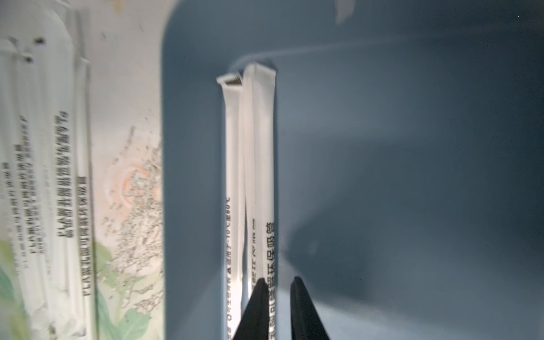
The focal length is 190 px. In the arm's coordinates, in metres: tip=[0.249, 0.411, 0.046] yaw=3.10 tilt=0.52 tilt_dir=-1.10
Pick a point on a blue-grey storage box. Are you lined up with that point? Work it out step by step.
Blue-grey storage box: pixel (410, 89)
Where the gripper would land: (284, 265)
Offset right in the picture ~ 0.064 m
Offset up in the picture ~ 0.092 m
Picture right, in the arm's axes = (cos(yaw), sin(yaw)) = (cos(3.10), sin(3.10)) = (-0.999, 0.042)
Picture up, in the arm's axes = (-sin(yaw), cos(yaw)) = (-0.042, -0.999)
Move = offset right * picture right + offset up * picture up = 0.064 * (-0.999, 0.042) + 0.092 * (-0.042, -0.999) = (-0.068, -0.089) m
Target = tip + move = (0.249, 0.411) + (-0.068, -0.089) = (0.181, 0.322) m
Length of the move = sqrt((-0.068)**2 + (-0.089)**2) = 0.112 m
Lined up (within 0.02 m)? 0.112 >= 0.02, so no
